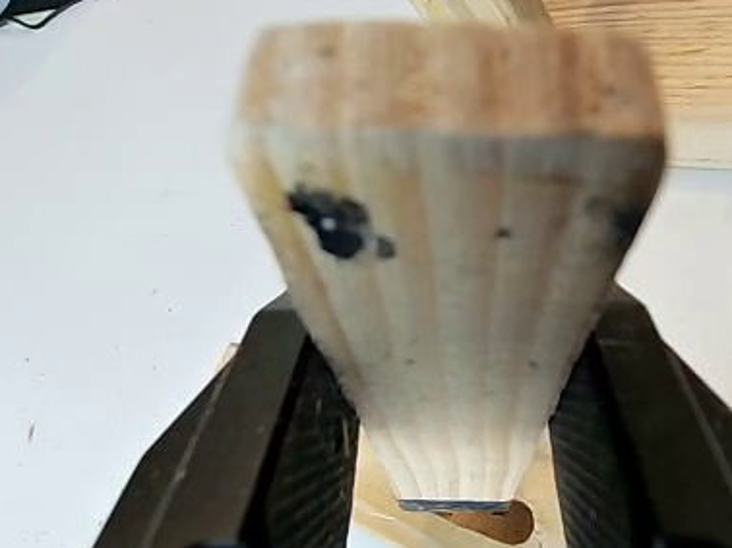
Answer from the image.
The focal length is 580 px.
dist the spot at pixel x=30, y=545 to the spot at pixel x=672, y=0 (meters)	0.329
straight-line distance the spot at pixel x=593, y=405 to the spot at pixel x=303, y=407 (meters)	0.032
the spot at pixel x=303, y=407 z-depth (meters)	0.065
deeper object, the spot at pixel x=260, y=380 vs the spot at pixel x=672, y=0	spot at pixel x=672, y=0
the spot at pixel x=593, y=405 distance from lens (meters)	0.065
